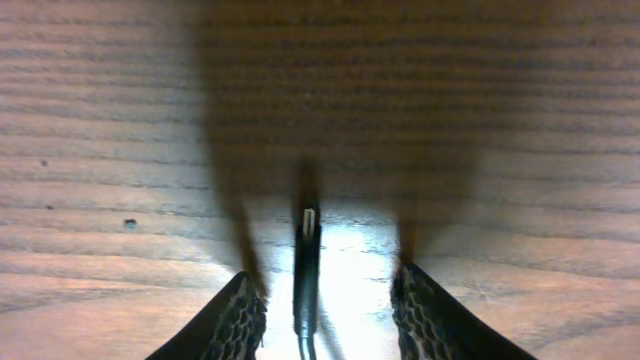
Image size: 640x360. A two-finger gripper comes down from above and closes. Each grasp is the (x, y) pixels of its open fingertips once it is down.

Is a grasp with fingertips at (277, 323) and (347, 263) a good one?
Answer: No

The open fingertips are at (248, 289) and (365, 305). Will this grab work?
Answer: Yes

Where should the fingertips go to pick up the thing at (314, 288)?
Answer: [[256, 283], [356, 287]]

